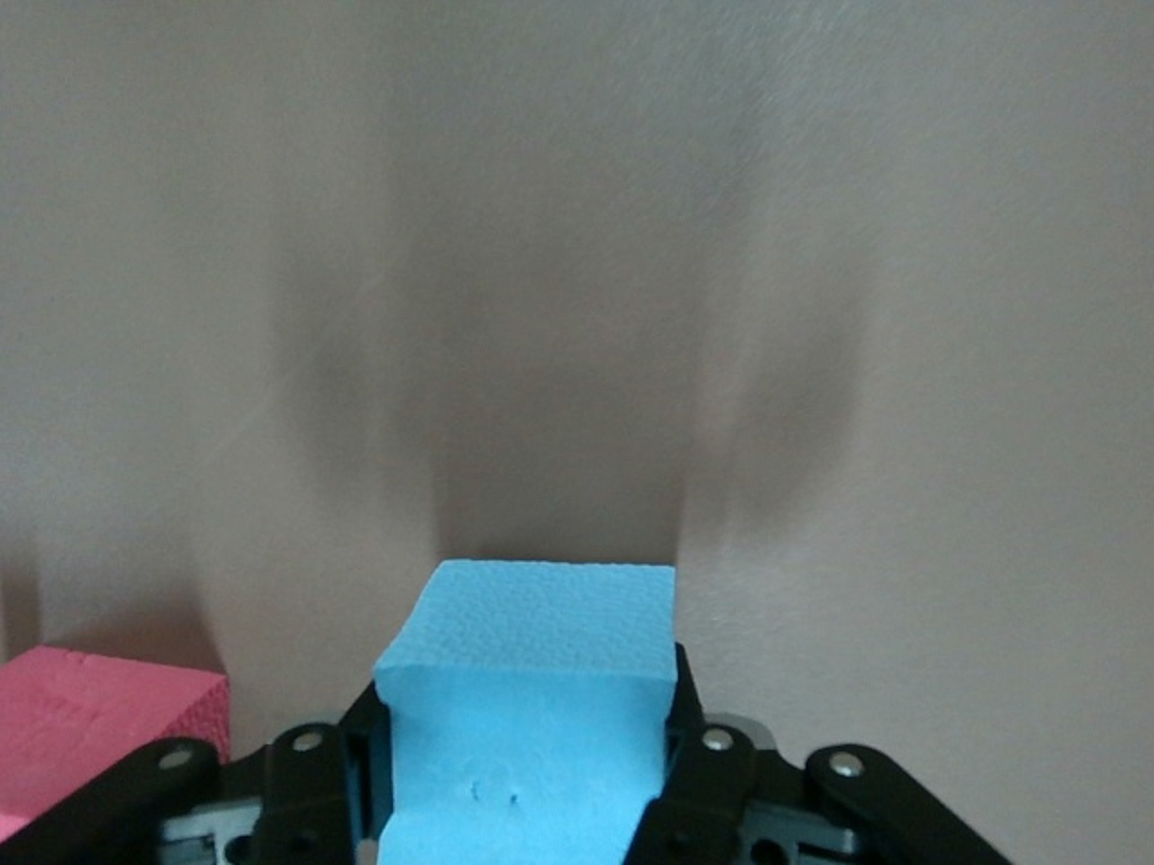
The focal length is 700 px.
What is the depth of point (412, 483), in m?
0.185
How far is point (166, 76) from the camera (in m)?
0.171
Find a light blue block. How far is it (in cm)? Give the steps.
Pixel: (527, 676)
Endpoints: (392, 712), (666, 712)
Size in the image = 666 - 392 = 274 px
Physical size ≈ 5.0 cm
Distance from the camera = focal length · physical size / size in the image = 700 · 5.0 / 274 = 12.8 cm
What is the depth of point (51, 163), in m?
0.179
